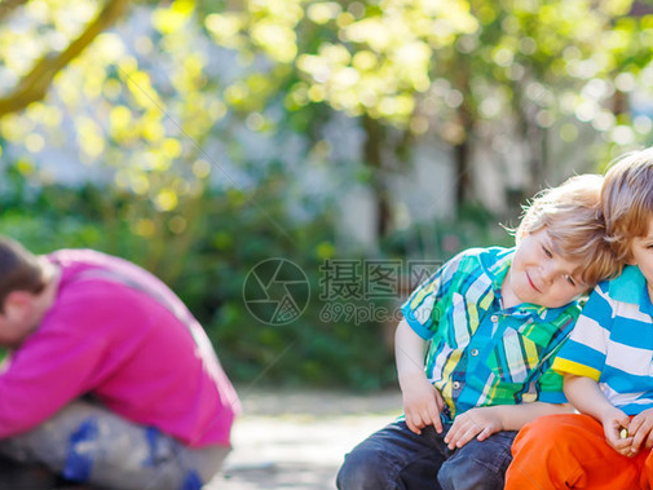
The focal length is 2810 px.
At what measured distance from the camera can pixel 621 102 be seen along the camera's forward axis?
26.5m

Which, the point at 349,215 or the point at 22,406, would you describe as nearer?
the point at 22,406

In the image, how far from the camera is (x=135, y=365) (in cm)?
993

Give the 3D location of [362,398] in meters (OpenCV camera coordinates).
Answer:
(0.27, 1.14, 20.75)

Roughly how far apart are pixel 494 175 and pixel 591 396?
18836 millimetres

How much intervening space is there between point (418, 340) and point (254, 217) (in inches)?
680

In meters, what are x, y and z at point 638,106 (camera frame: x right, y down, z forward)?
(3.07, -1.36, 27.68)

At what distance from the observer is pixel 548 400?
620cm

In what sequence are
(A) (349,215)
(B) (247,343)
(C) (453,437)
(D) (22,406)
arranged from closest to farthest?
1. (C) (453,437)
2. (D) (22,406)
3. (B) (247,343)
4. (A) (349,215)

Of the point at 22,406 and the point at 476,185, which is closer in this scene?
the point at 22,406

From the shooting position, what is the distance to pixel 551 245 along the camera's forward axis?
5.94 m

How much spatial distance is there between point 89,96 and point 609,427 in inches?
655

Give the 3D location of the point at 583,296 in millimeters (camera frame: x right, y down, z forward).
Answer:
(563, 113, 6148)

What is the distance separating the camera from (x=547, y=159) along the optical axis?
2344 cm

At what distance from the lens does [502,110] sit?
24561 mm

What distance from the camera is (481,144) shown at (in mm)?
24026

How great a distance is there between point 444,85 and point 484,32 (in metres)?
0.63

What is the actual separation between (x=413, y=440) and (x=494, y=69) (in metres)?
18.1

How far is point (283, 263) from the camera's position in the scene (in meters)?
11.6

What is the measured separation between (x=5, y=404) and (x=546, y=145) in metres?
14.1

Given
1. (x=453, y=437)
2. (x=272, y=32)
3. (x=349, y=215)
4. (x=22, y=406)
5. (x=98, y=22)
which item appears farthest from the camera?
(x=349, y=215)

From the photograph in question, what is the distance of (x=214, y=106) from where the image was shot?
881 inches

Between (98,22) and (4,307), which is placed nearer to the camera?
(4,307)
